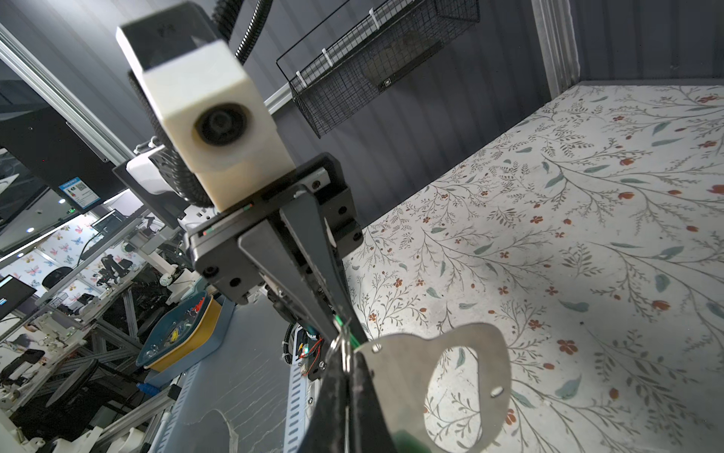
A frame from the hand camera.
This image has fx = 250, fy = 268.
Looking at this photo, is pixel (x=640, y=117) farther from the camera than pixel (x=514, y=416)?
Yep
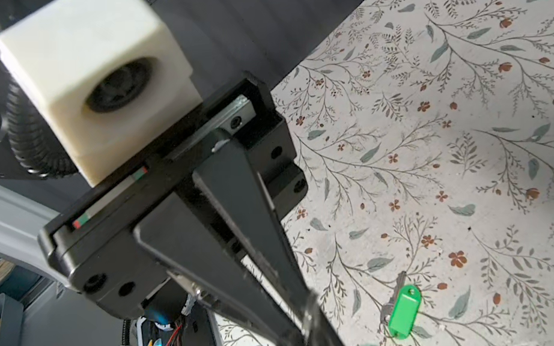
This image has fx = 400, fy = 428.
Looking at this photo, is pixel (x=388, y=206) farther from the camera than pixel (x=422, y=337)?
Yep
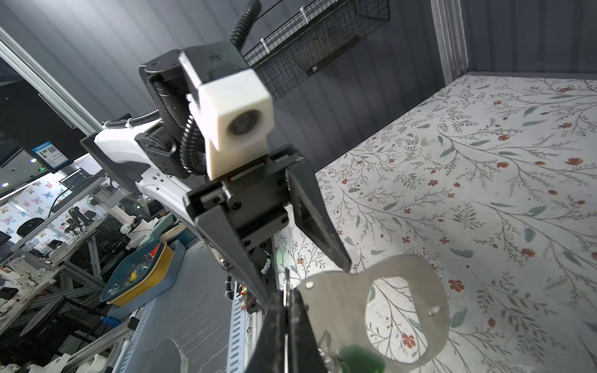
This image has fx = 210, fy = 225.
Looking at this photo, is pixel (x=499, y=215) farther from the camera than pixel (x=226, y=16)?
Nope
